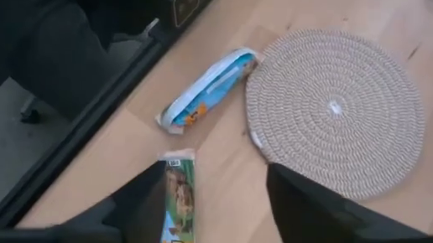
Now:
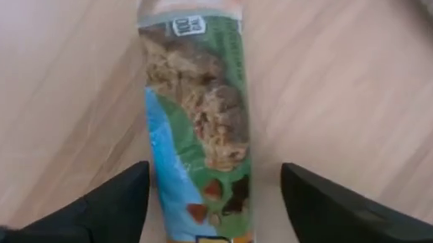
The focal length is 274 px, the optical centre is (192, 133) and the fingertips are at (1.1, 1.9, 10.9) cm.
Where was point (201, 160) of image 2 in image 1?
[176, 211]
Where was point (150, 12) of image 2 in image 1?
[161, 157]
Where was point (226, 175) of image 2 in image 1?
[184, 217]
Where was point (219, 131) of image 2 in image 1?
[182, 200]
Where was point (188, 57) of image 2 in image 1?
[173, 173]
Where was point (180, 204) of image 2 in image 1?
[166, 227]
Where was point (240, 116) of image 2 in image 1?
[190, 196]
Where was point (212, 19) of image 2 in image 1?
[183, 160]
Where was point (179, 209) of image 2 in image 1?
[166, 230]
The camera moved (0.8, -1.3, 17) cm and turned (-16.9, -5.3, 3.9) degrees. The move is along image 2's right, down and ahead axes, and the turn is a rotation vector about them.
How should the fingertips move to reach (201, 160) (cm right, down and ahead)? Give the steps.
Match in image 1: (176, 211)
Lens distortion: small
With the camera's turn undone = (176, 211) rotated by (16.9, 5.3, -3.9) degrees = (204, 128)
Disparity in y = 128 - 160 = -32 px
Pixels from centre = 128 - 133 = -5 px
Depth = (focal length · move down - pixels from centre · move ahead) / disparity = (274 · (-1.3) - (-5) · 17) / (-32) = (-356.2 - (-85)) / (-32) = -271.2 / (-32) = 8.5 cm
Right of the camera = (x - centre x) · depth / focal length = (201 - 192) · 8.5 / 274 = 0.3 cm
Down from the camera = (y - centre y) · depth / focal length = (160 - 133) · 8.5 / 274 = 0.8 cm
Offset = (right, down, depth) - fingertips = (0.3, 0.8, 8.5) - (1.1, 1.9, 10.9) = (-0.8, -1.1, -2.4) cm
If I closed now, would that point be between the fingertips? no
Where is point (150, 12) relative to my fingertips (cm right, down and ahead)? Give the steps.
Match in image 1: (161, 157)
Lens distortion: small
With the camera's turn undone = (161, 157) rotated by (16.9, 5.3, -3.9) degrees = (185, 77)
Disparity in y = 77 - 12 = 65 px
Pixels from centre = 77 - 133 = -56 px
Depth = (focal length · move down - pixels from centre · move ahead) / disparity = (274 · (-1.3) - (-56) · 17) / 65 = (-356.2 - (-952)) / 65 = 595.8 / 65 = 9.2 cm
Right of the camera = (x - centre x) · depth / focal length = (150 - 192) · 9.2 / 274 = -1.4 cm
Down from the camera = (y - centre y) · depth / focal length = (12 - 133) · 9.2 / 274 = -4.1 cm
Offset = (right, down, depth) - fingertips = (-1.4, -4.1, 9.2) - (1.1, 1.9, 10.9) = (-2.5, -6.0, -1.7) cm
If I closed now, would that point be between the fingertips? no
